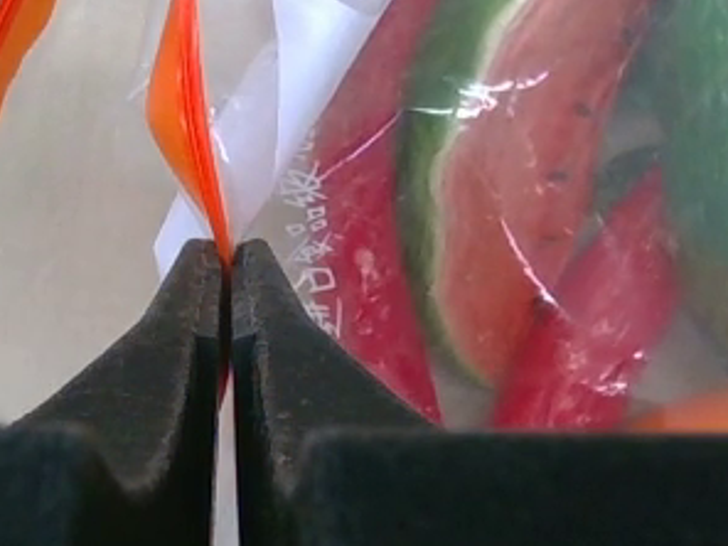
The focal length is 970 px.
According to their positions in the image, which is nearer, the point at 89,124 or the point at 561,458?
the point at 561,458

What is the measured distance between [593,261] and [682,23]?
0.063 meters

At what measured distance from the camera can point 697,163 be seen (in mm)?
250

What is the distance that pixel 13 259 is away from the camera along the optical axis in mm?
280

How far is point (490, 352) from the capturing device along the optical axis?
9.63 inches

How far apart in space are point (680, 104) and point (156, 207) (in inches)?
5.66

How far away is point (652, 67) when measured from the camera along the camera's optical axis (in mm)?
247

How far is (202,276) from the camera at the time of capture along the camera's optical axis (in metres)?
0.125

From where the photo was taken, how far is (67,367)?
0.285 metres

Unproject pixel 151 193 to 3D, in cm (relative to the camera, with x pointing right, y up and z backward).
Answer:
(-6.2, 2.3, -27.7)

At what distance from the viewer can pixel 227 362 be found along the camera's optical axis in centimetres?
10.4

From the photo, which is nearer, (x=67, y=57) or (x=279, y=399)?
(x=279, y=399)

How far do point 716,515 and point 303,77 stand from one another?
4.96 inches

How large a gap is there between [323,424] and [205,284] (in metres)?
0.045

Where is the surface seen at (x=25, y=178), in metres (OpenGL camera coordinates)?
(-0.100, 0.028, -0.277)

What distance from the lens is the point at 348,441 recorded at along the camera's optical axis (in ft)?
0.117

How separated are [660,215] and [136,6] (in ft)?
0.503

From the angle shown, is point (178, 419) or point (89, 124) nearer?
point (178, 419)

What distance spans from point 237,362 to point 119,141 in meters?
0.191

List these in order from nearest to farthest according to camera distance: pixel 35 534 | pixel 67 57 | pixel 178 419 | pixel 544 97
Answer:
pixel 35 534, pixel 178 419, pixel 544 97, pixel 67 57

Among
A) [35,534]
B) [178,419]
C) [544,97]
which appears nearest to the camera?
[35,534]

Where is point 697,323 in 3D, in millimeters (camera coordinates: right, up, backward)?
(82, -12, -257)

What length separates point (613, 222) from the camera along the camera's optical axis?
0.250 m
